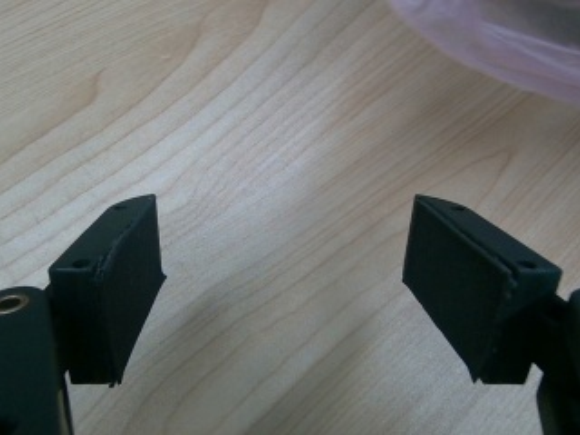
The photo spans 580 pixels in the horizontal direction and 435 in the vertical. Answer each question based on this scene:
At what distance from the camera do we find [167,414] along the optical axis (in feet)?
0.34

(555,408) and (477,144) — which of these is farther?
(477,144)

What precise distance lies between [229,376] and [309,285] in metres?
0.04

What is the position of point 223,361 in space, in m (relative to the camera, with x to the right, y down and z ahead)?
(-0.019, 0.041, 0.111)

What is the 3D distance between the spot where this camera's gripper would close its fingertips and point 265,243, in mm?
16

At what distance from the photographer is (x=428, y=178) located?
145 millimetres

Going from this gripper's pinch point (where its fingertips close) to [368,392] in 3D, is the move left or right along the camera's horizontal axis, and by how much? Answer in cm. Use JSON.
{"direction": "right", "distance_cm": 2.3}

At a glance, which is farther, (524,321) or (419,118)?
(419,118)

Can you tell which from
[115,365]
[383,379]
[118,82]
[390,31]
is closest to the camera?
[115,365]

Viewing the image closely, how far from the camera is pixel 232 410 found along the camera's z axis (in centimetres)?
10.5

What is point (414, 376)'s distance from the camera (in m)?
0.11

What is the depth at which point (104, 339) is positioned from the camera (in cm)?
6.7

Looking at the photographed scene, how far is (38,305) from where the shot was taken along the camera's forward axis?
6.2 cm

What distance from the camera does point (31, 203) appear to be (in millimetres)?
127

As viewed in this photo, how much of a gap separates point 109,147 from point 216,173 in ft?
0.14

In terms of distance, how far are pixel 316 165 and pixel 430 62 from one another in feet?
0.25

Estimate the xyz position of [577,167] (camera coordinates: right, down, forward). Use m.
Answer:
(0.105, -0.018, 0.154)

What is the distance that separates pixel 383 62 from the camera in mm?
171

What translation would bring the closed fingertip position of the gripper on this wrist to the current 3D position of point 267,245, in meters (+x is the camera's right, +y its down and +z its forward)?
(-0.007, 0.002, 0.014)

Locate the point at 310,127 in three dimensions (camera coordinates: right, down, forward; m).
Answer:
(0.008, -0.034, 0.151)

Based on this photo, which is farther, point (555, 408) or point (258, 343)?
point (258, 343)

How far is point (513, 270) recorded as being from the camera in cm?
7.4

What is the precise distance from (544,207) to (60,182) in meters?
0.17

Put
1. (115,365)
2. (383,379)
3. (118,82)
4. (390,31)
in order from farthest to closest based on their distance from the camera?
1. (390,31)
2. (118,82)
3. (383,379)
4. (115,365)

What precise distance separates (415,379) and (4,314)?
0.10 meters

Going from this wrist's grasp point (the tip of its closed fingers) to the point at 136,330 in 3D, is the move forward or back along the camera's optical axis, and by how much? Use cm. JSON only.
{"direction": "back", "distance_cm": 3.2}

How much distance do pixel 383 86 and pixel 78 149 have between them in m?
0.12
